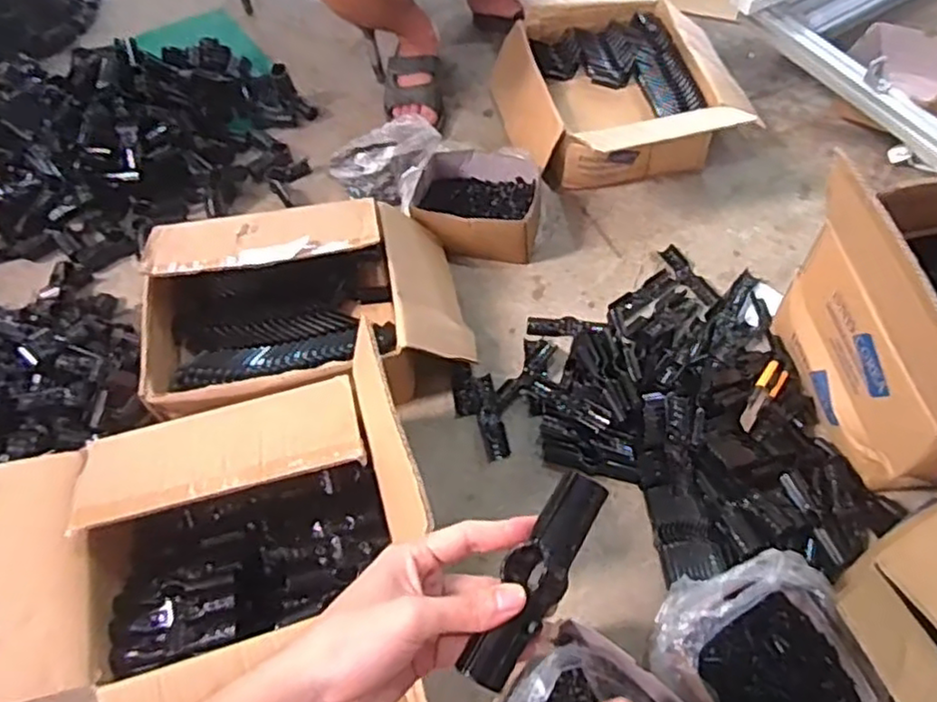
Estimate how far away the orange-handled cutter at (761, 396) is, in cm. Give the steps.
Edges: (782, 363), (743, 431)
True size across the line of sight ≈ 11.0 cm
Size in pixels = sqrt((782 - 743)^2 + (431 - 363)^2) = 78 px
Focal length ≈ 690 px
Depth = focal length * true size / size in pixels = 690 * 11.0 / 78 = 97.3 cm
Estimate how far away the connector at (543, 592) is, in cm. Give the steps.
Edges: (583, 474), (481, 688)
True size across the line of sight ≈ 13.8 cm
Size in pixels = sqrt((583 - 481)^2 + (688 - 474)^2) = 237 px
Depth = focal length * true size / size in pixels = 690 * 13.8 / 237 = 40.2 cm
